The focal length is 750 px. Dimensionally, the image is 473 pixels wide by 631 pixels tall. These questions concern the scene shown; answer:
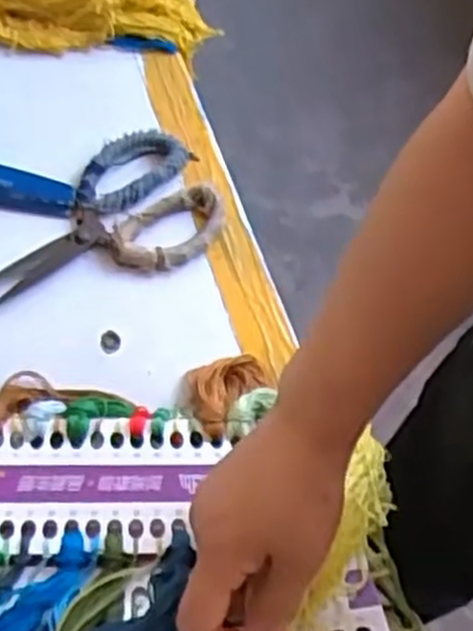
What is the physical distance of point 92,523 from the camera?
49.7cm

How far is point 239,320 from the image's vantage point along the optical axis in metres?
0.587

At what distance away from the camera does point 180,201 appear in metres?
0.607

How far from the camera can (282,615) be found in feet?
1.454

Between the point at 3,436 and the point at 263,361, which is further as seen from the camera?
the point at 263,361

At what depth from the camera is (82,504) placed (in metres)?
0.502

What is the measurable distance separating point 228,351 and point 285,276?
0.761 metres

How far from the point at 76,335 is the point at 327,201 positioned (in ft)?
3.045

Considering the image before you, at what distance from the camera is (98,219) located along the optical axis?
1.929 feet

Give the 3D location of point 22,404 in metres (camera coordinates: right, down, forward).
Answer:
(-0.149, 0.060, 0.525)

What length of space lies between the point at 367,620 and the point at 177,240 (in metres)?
0.286

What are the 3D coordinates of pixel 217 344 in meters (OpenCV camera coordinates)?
(-0.015, 0.020, 0.579)

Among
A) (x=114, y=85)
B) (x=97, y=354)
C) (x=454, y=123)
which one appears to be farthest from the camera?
(x=114, y=85)

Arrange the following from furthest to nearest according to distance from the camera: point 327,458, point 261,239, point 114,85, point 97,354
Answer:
1. point 261,239
2. point 114,85
3. point 97,354
4. point 327,458

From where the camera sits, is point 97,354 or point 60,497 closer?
point 60,497

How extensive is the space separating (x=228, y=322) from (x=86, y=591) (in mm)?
211

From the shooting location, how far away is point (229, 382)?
561mm

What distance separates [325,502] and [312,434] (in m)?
0.035

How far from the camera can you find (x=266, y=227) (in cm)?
134.3

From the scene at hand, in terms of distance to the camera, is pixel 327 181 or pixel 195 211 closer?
pixel 195 211

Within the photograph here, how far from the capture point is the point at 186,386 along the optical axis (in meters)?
0.558

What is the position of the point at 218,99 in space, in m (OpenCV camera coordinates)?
(-0.033, -0.419, 1.413)
